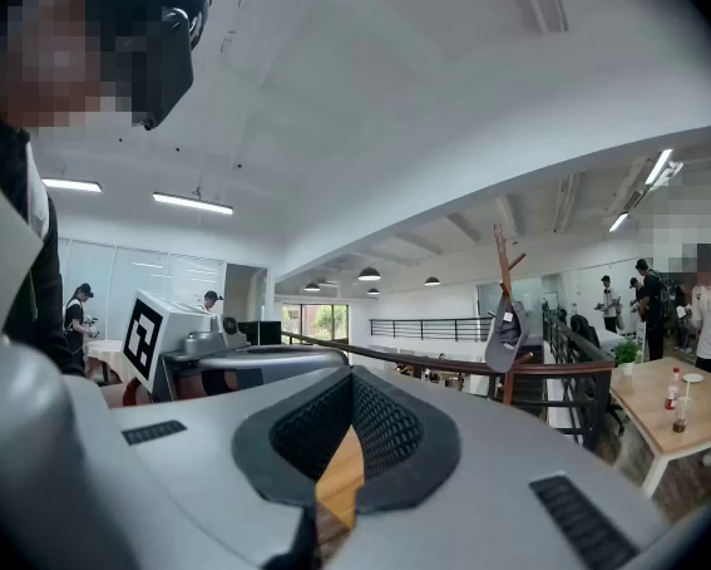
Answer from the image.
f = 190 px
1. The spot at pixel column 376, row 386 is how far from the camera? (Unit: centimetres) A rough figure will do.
8cm
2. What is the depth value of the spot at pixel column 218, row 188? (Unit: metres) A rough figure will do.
2.89m
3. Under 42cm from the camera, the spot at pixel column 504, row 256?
Nope
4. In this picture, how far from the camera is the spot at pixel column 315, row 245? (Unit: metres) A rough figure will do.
2.75m
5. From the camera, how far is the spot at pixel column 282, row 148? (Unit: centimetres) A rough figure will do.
230cm
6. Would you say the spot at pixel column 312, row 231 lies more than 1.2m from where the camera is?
Yep
